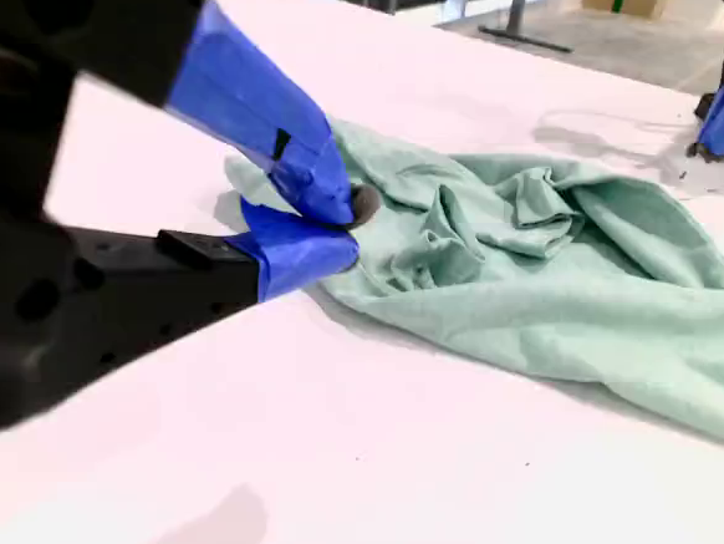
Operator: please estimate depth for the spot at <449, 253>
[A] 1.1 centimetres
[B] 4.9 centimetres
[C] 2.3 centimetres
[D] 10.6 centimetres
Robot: D
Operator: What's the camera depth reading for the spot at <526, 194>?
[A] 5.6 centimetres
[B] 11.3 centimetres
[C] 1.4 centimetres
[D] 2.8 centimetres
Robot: B
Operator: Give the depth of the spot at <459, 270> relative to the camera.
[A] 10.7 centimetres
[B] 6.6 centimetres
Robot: A
